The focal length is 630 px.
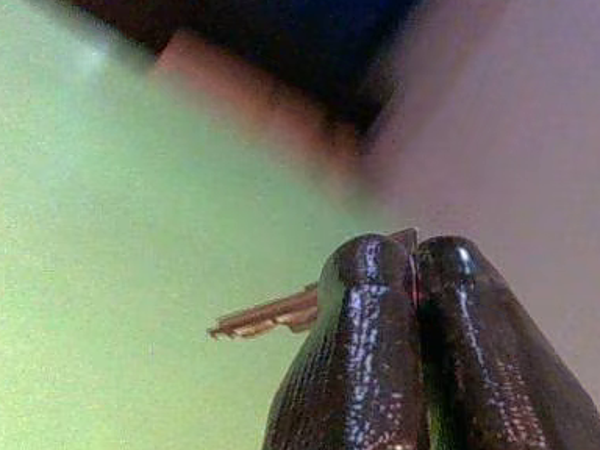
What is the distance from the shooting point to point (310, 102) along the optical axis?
91.5cm

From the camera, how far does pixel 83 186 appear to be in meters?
0.388

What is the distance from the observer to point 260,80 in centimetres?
90.3

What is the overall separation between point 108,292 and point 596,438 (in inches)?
12.02

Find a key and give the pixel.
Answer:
(267, 314)

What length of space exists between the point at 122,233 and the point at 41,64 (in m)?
0.161

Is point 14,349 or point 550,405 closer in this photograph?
point 550,405

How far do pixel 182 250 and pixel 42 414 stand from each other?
145 millimetres

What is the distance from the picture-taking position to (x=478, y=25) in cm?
82.6

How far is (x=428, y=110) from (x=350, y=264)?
2.575 feet

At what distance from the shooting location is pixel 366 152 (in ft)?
3.121

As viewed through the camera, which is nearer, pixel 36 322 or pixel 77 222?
pixel 36 322

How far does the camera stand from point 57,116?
0.423 metres

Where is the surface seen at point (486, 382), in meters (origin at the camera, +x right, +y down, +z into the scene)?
(0.019, 0.016, 0.063)

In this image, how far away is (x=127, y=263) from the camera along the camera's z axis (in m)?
0.362

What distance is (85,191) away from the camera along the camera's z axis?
15.16 inches

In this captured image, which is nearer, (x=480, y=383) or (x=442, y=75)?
(x=480, y=383)

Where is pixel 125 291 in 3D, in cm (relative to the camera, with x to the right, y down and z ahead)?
(-9.2, 3.5, 34.6)
